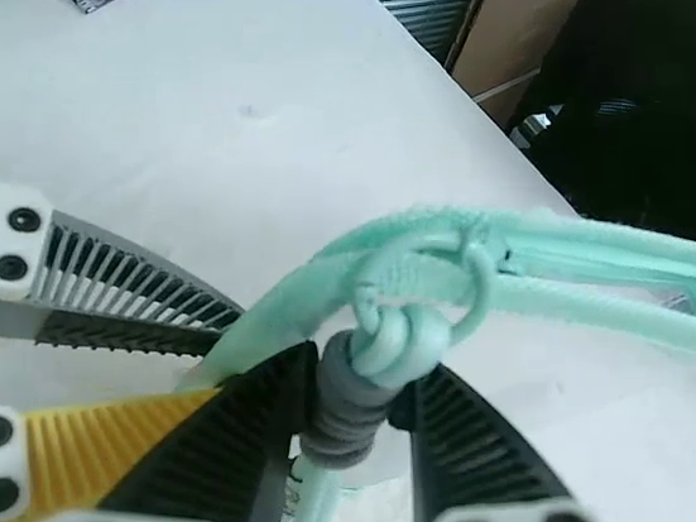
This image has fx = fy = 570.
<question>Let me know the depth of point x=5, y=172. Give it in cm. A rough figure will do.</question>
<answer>33 centimetres</answer>
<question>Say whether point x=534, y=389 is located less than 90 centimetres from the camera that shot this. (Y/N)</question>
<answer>Y</answer>
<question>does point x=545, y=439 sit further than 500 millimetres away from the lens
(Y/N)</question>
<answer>N</answer>
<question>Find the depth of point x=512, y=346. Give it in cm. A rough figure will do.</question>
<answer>38 centimetres</answer>
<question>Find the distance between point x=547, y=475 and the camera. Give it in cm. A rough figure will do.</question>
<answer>9 centimetres</answer>
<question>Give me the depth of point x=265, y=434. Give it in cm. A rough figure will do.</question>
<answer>10 centimetres</answer>
